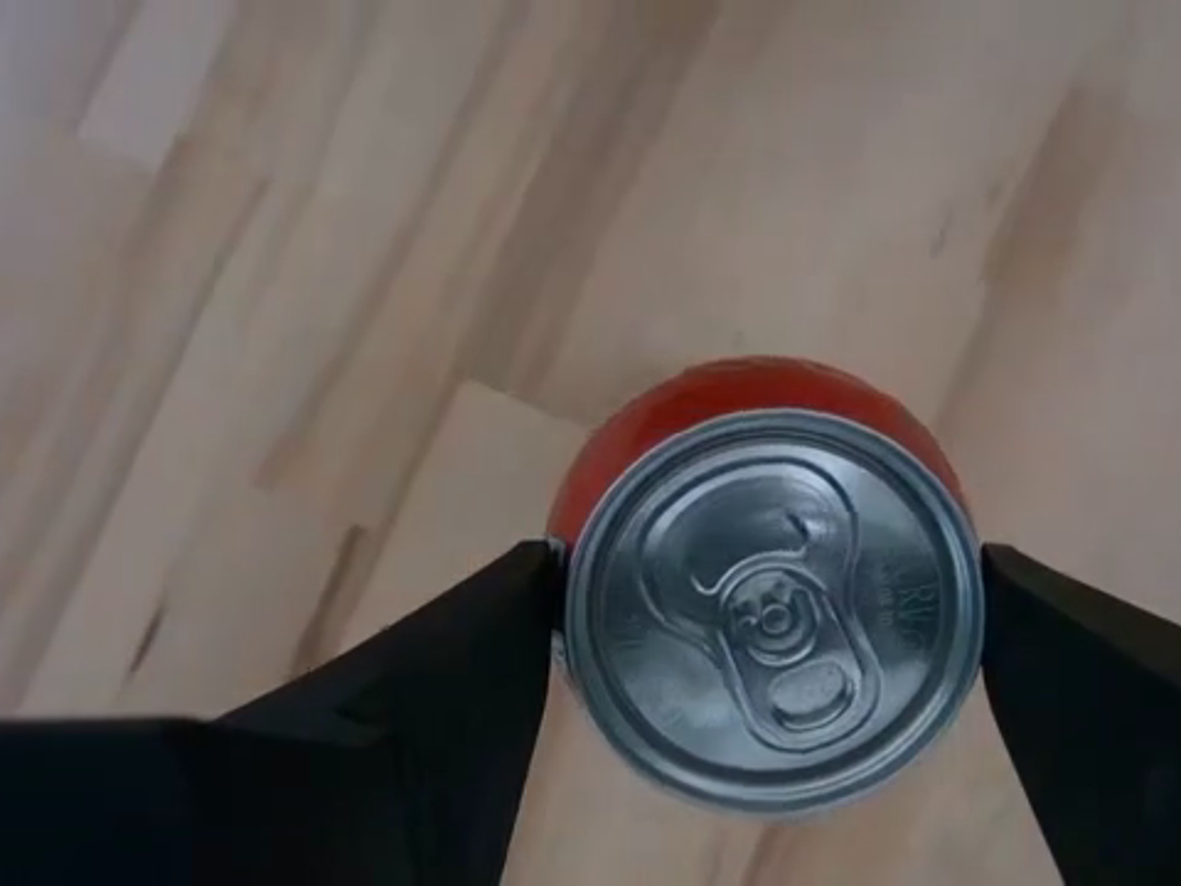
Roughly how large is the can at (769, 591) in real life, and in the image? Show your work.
Actual size: about 5.9 cm
Edge pixels: (743, 361), (796, 816)
Size in the image = sqrt((796 - 743)^2 + (816 - 361)^2) = 458 px
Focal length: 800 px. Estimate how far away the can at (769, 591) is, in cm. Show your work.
Depth = focal length * actual size / size in the image = 800 * 5.9 / 458 = 10.3 cm
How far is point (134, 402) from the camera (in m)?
0.214
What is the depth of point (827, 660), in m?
0.099
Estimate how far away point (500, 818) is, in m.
0.080
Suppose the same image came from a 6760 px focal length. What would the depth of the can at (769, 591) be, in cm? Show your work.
Depth = focal length * actual size / size in the image = 6760 * 5.9 / 458 = 87.1 cm
